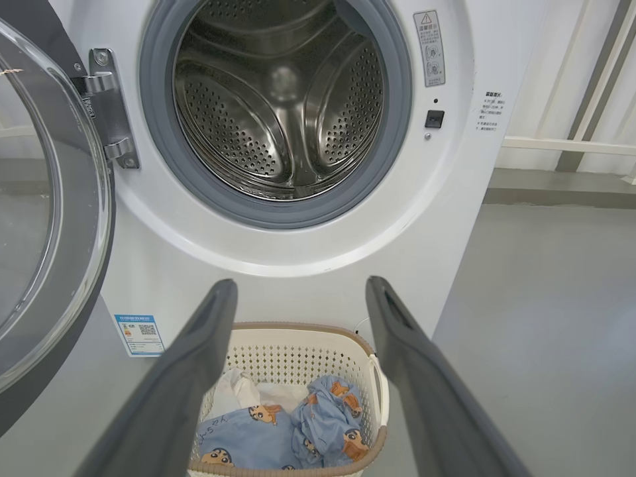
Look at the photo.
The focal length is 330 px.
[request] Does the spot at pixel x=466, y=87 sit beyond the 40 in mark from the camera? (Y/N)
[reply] N
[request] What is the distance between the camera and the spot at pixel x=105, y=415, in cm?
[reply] Around 50.6 cm
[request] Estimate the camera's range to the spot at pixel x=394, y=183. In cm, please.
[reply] Around 45.4 cm
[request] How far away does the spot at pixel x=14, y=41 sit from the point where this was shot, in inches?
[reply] Around 8.3 in
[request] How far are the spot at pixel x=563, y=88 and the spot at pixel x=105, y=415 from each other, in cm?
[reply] Around 169.7 cm
